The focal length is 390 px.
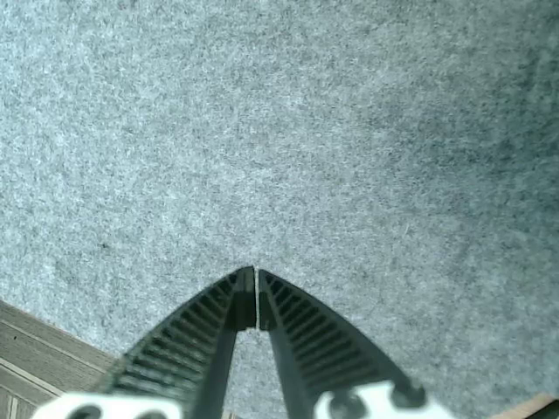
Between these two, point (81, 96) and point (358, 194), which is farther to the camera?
point (81, 96)

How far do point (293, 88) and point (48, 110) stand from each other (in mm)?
177

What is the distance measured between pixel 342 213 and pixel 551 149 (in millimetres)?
103

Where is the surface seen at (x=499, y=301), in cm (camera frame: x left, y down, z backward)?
(-11.2, 4.6, -20.0)

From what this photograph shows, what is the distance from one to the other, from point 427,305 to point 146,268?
0.178m

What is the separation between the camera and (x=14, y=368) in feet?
4.474

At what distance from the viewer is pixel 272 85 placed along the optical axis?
0.730 ft

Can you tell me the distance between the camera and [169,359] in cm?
9.1

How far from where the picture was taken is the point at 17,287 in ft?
1.000

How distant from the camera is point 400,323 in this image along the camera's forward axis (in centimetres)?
21.8

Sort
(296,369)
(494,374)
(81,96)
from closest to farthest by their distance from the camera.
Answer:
(296,369) → (494,374) → (81,96)

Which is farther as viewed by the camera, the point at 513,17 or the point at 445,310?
the point at 445,310

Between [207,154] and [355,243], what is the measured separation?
104 mm

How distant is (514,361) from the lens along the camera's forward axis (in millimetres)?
200

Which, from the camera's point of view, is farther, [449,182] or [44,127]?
[44,127]

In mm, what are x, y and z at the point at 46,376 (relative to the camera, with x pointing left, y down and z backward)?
(776, 558, -1321)

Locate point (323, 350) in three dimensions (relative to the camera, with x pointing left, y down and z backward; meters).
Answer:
(-0.011, 0.033, -0.093)

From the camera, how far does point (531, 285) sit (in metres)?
0.195

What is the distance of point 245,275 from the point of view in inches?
5.15

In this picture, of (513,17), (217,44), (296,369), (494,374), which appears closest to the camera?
(296,369)

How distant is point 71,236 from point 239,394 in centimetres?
16.1

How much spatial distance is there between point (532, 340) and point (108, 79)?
11.24 inches

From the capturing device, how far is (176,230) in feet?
0.838
